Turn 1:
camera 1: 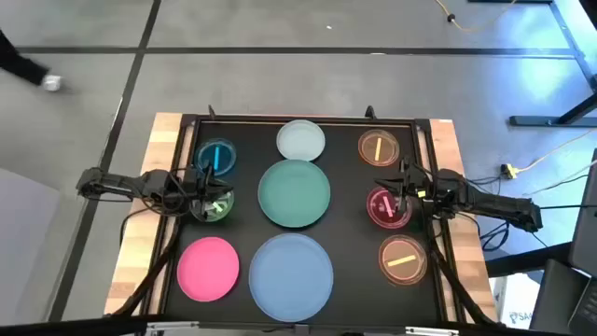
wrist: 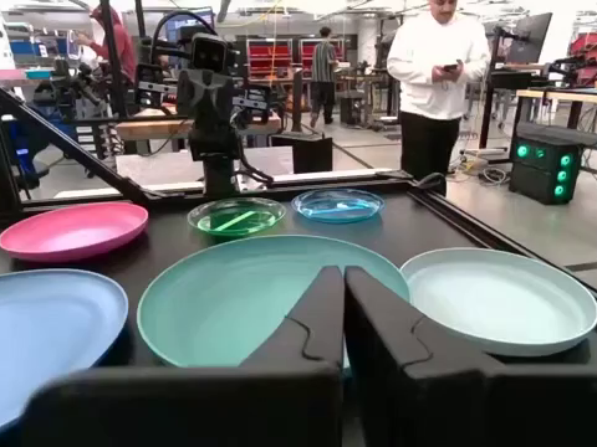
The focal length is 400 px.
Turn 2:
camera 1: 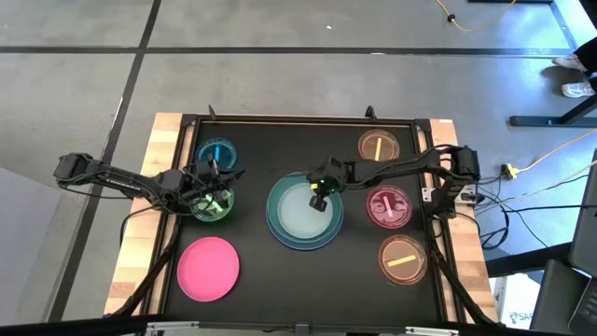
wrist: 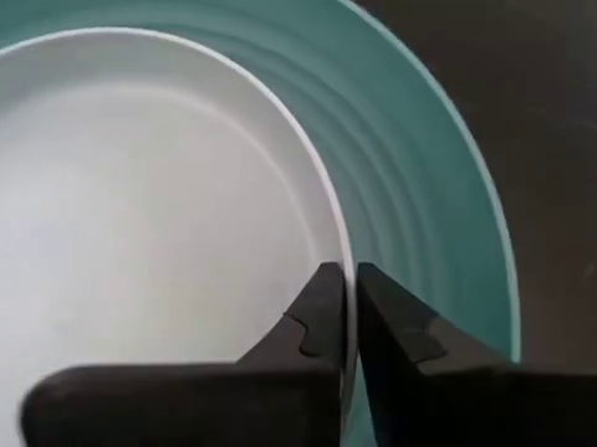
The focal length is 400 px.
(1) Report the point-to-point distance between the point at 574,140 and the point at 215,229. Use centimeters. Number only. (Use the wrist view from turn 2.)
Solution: 16
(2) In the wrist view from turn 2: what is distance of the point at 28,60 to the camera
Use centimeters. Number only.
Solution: 14
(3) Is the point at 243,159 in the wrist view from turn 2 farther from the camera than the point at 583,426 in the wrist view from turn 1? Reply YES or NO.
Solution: YES
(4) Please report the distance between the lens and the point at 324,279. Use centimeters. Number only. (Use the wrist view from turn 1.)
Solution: 9
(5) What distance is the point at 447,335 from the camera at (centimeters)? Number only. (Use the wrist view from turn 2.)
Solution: 7
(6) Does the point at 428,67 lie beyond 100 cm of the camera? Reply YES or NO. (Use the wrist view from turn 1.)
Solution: YES
